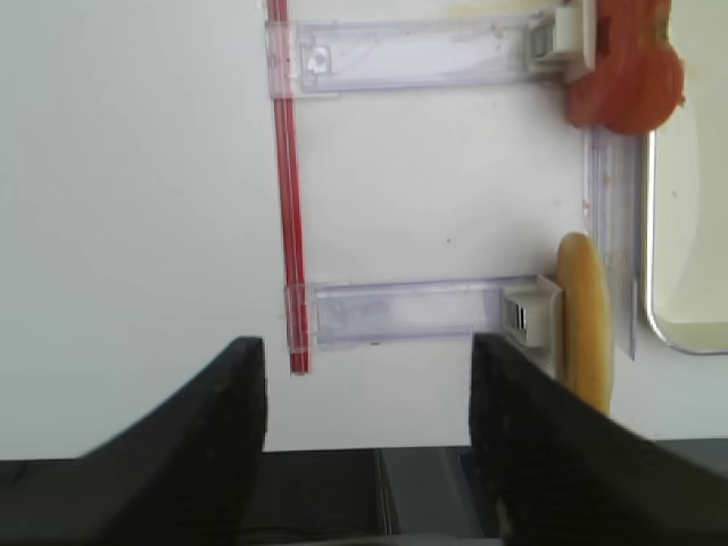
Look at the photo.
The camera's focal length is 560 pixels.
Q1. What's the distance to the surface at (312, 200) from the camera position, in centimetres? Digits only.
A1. 30.6

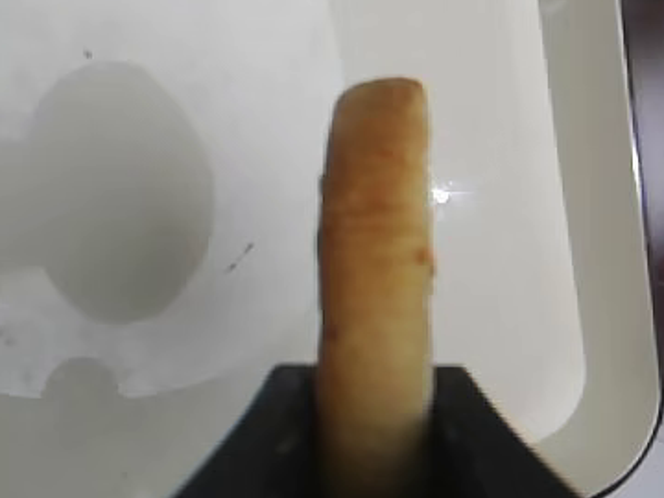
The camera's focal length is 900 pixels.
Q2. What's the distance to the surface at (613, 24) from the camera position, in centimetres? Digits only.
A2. 24.8

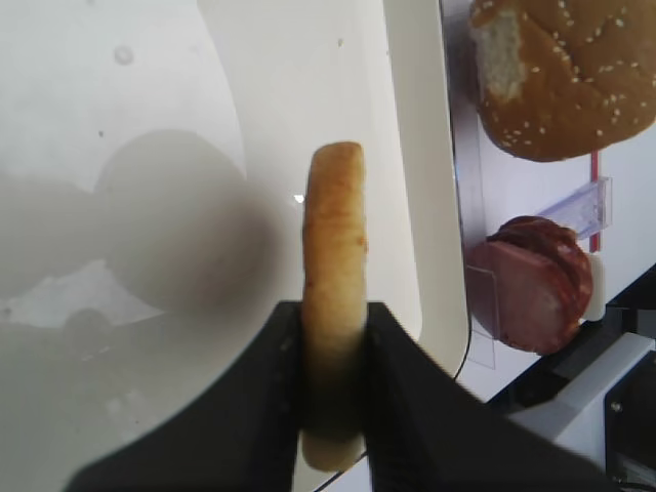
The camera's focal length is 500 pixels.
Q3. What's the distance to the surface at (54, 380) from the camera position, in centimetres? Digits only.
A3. 16.4

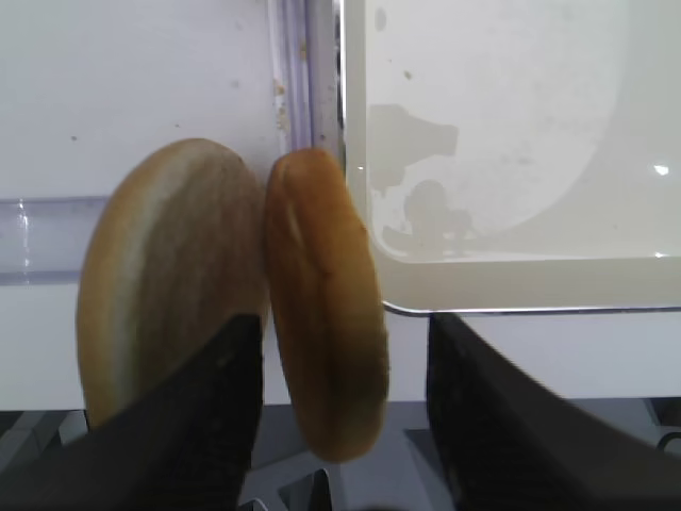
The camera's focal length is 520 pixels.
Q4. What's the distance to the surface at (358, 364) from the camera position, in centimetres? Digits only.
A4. 11.8

